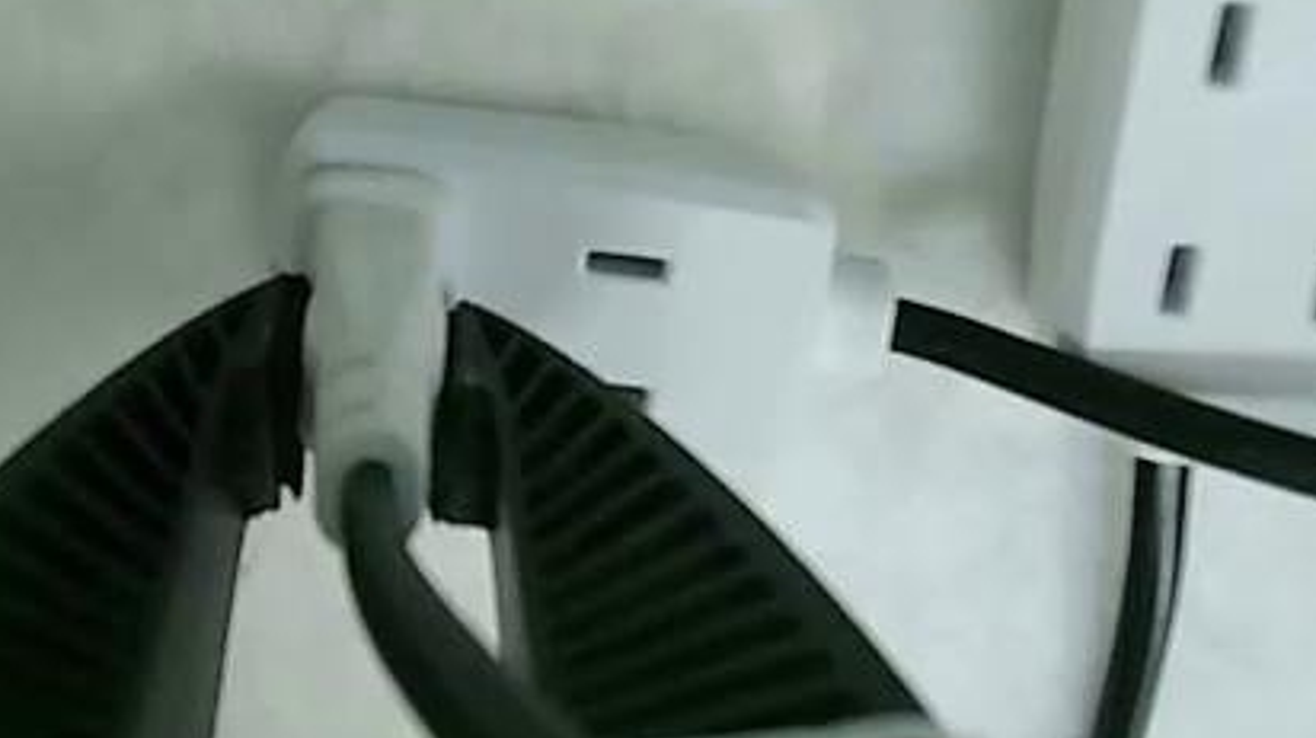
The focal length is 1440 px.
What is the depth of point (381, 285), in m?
0.13
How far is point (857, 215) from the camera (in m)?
0.14
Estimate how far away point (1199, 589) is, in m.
0.16
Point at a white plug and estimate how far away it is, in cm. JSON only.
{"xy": [375, 372], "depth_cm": 12.1}
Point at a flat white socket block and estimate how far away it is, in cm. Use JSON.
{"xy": [624, 260], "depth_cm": 14.1}
